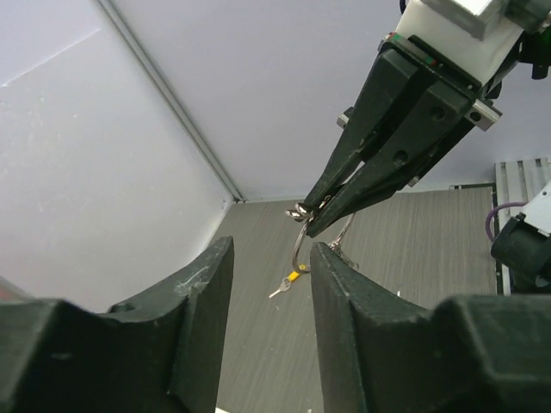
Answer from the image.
How much extra distance from the camera does point (46, 117) have compared with point (188, 340)? Report lengths in millimetres. Answer in a sentence.
The distance from the camera to point (46, 117) exceeds that to point (188, 340) by 582 millimetres.
What's the camera depth reading for point (182, 43)? Report lengths in millimetres. Answer in a sentence.
The camera is separated from point (182, 43) by 783 millimetres.
How far from the camera would you say point (133, 197) is? Report lengths in millimetres. Answer in a sentence.
From the viewpoint of this photo, point (133, 197) is 813 millimetres away.
what depth is point (196, 112) at
Report lengths in millimetres. Answer in a sentence.
Along the camera's viewing axis, point (196, 112) is 921 millimetres out.
Distance of point (421, 189) from camera < 1000 millimetres?
Yes.
